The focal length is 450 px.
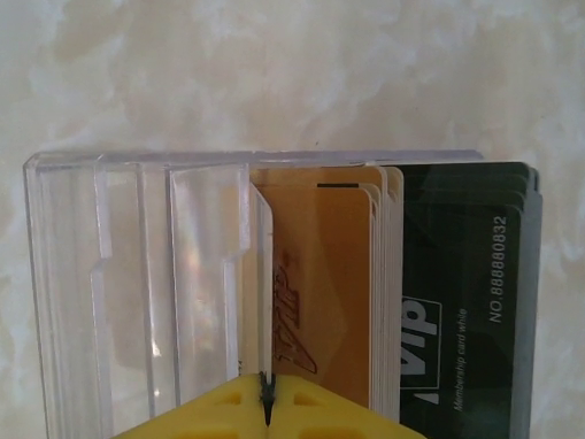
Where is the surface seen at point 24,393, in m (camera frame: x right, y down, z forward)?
(-0.084, 0.055, 0.136)

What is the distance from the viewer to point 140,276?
0.15 meters

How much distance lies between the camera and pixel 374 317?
10.9 cm

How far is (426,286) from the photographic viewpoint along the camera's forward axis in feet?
0.42

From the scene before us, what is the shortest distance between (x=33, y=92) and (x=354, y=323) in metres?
0.11

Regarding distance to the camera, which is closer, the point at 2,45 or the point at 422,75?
the point at 2,45

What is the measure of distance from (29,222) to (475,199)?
0.419 ft

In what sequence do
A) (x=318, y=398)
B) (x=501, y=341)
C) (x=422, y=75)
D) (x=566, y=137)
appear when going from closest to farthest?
(x=318, y=398) → (x=501, y=341) → (x=422, y=75) → (x=566, y=137)

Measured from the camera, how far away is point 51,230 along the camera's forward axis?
135 millimetres

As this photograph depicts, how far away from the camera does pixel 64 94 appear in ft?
0.44

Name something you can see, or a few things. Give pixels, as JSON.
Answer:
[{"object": "clear plastic box", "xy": [146, 294]}, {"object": "thin pale credit card", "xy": [267, 283]}]

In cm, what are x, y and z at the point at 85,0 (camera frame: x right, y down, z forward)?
(-6.3, -6.7, 13.5)

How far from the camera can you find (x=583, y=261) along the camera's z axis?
25.8cm

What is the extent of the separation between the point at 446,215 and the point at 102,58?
0.11 m

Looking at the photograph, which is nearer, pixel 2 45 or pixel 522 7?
pixel 2 45

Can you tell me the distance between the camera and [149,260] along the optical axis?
0.486 ft

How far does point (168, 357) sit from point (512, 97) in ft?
0.64

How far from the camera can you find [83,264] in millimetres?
140
